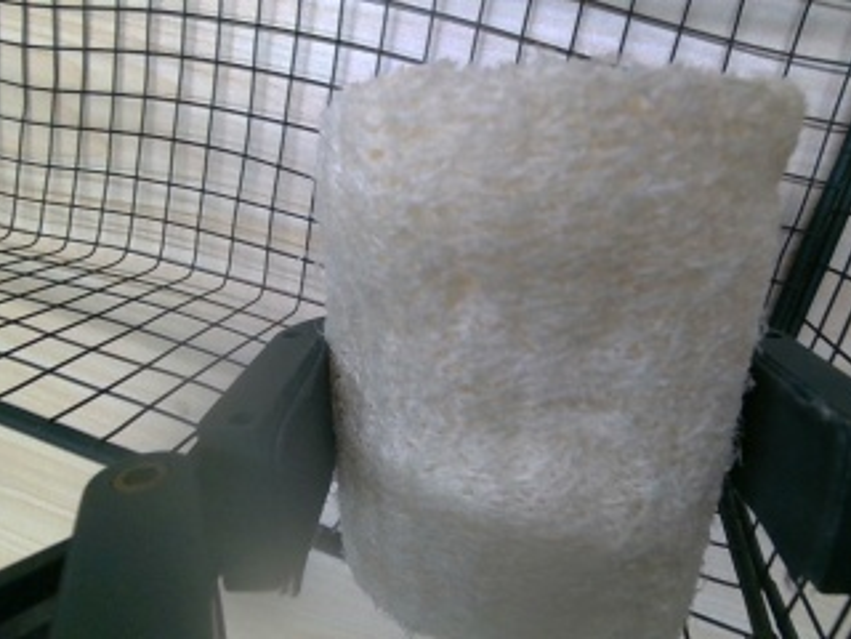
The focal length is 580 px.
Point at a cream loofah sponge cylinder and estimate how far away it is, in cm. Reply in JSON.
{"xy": [549, 201], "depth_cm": 5.8}
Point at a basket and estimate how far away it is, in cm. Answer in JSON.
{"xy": [115, 126], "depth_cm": 18.9}
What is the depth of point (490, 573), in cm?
7.5
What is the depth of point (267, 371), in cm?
7.8
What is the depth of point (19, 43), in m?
0.191
